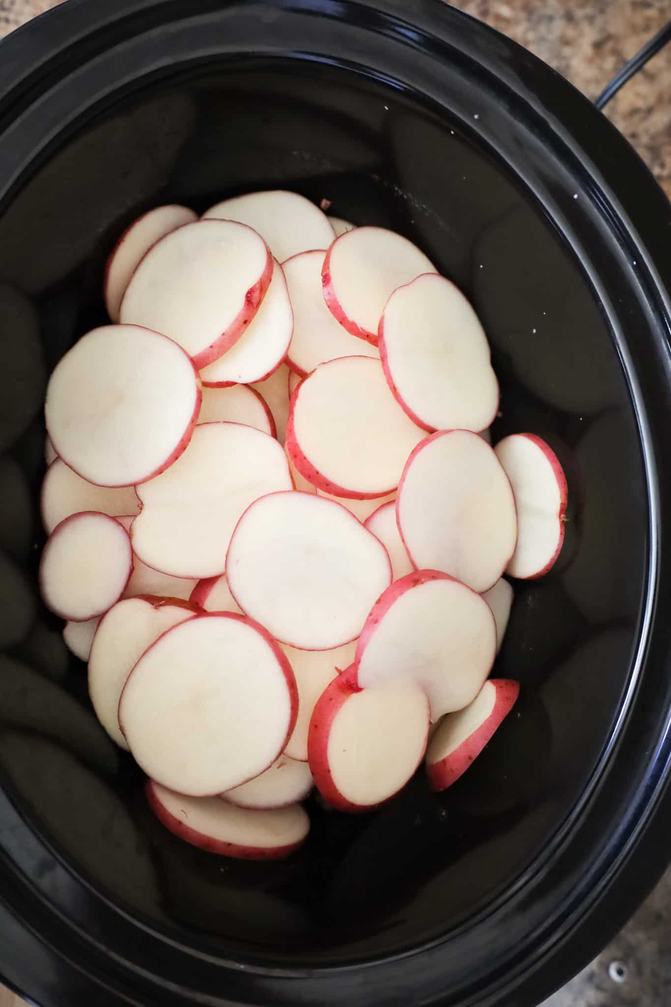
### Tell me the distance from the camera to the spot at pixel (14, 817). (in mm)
about 312 mm

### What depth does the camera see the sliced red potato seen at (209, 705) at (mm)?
about 372 mm

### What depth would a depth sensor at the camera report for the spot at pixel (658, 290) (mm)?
about 349 mm

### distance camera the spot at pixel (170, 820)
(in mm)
about 366 mm

